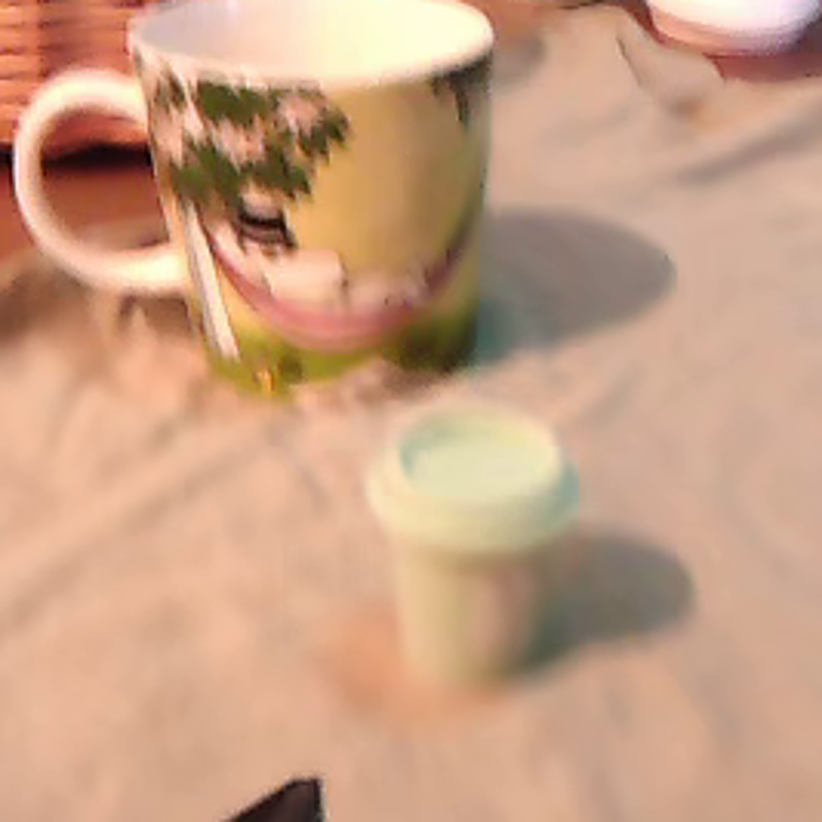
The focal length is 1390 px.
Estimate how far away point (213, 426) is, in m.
0.316
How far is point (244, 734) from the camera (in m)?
0.233
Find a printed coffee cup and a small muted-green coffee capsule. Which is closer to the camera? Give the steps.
Printed coffee cup: pixel (309, 177), depth: about 29.6 cm
Small muted-green coffee capsule: pixel (472, 543), depth: about 22.2 cm
Depths: 22.2 < 29.6
Answer: small muted-green coffee capsule
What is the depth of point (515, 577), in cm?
23.1
